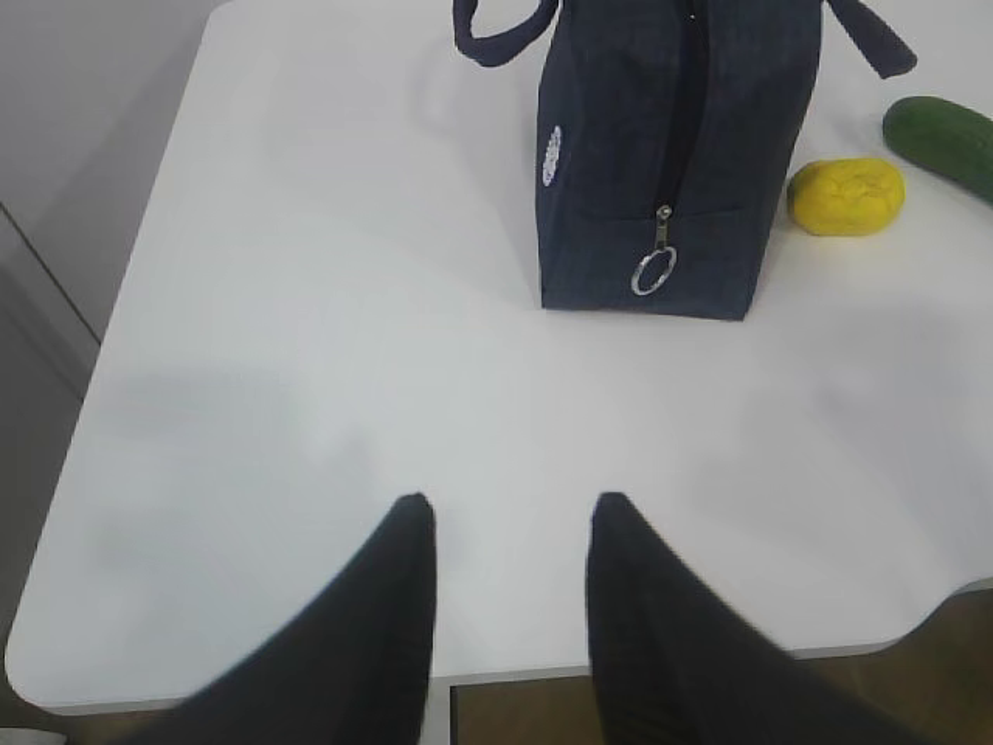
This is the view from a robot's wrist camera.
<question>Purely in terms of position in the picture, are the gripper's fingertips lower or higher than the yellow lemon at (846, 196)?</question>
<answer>Lower</answer>
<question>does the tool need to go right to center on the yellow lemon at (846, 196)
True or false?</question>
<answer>True</answer>
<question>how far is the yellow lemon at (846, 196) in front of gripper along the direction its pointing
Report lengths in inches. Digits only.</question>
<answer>15.4</answer>
